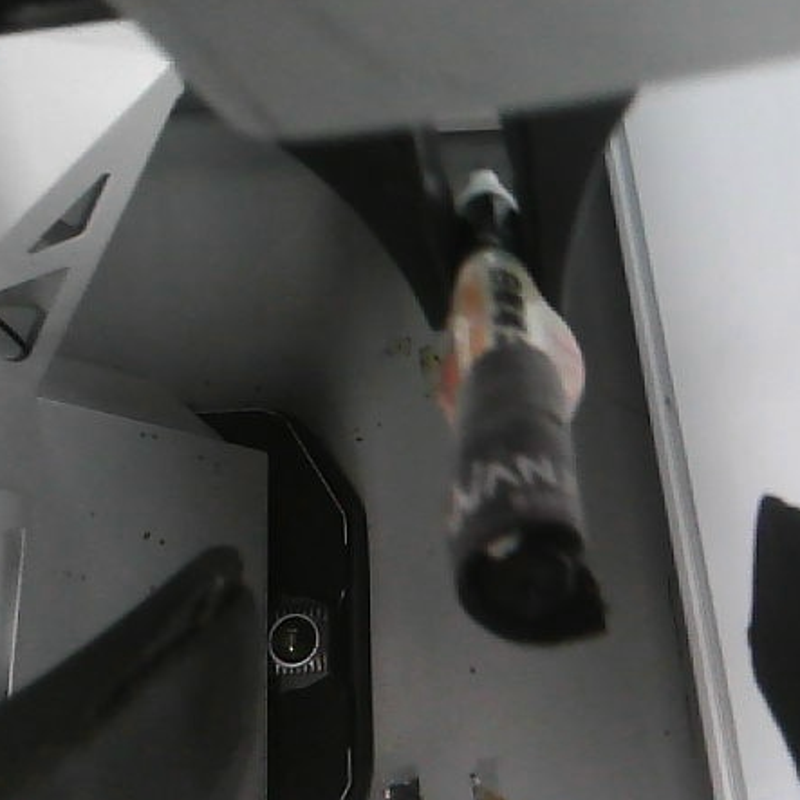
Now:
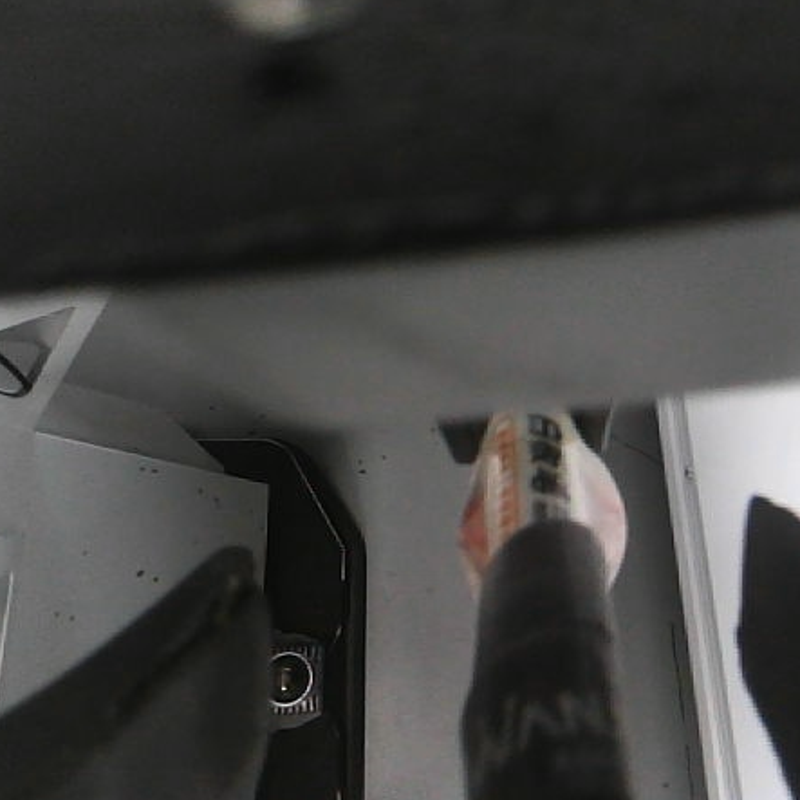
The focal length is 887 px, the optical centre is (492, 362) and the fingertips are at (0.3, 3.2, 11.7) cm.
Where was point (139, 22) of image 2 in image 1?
out of view
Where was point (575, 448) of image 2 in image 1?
[536, 304]
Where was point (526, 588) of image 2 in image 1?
[488, 391]
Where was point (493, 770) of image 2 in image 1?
[465, 515]
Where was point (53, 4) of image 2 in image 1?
out of view
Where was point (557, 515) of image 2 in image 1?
[516, 341]
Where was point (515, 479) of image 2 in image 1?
[480, 319]
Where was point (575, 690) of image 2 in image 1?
[530, 454]
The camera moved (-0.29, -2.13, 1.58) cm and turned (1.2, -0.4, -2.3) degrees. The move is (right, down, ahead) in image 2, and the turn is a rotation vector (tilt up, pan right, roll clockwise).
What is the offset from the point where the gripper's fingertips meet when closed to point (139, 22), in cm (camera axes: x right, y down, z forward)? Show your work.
Match in image 1: out of view, so can't triangulate
Estimated depth ≈ 10.1 cm
Right of the camera = (x − centre x) × depth ÷ focal length = (139 − 492) × 10.1 ÷ 887 = -4.0 cm
Down from the camera = (y − centre y) × depth ÷ focal length = (22 − 362) × 10.1 ÷ 887 = -3.9 cm
Offset = (right, down, depth) − fingertips = (-4.0, -3.9, 10.1) − (0.3, 3.2, 11.7) = (-4.3, -7.1, -1.6) cm
Between the fingers? no
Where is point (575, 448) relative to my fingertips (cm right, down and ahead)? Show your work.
Match in image 1: (536, 304)
Lens distortion: small
Without the rotation = (536, 304) rotated by (-1.2, 0.4, 2.3) degrees = (544, 325)
Parallax in y = 325 − 448 = -123 px
Pixels from centre = 325 − 362 = -37 px
Depth = (focal length × move down − pixels from centre × move ahead) ÷ parallax = (887 × (-2.13) − (-37) × 1.58) ÷ (-123) = (-1889.31 − (-58.46)) ÷ (-123) = -1830.85 ÷ (-123) = 14.9 cm
Right of the camera = (x − centre x) × depth ÷ focal length = (575 − 492) × 14.9 ÷ 887 = 1.4 cm
Down from the camera = (y − centre y) × depth ÷ focal length = (448 − 362) × 14.9 ÷ 887 = 1.4 cm
Offset = (right, down, depth) − fingertips = (1.4, 1.4, 14.9) − (0.3, 3.2, 11.7) = (1.1, -1.8, 3.2) cm
Between the fingers? no
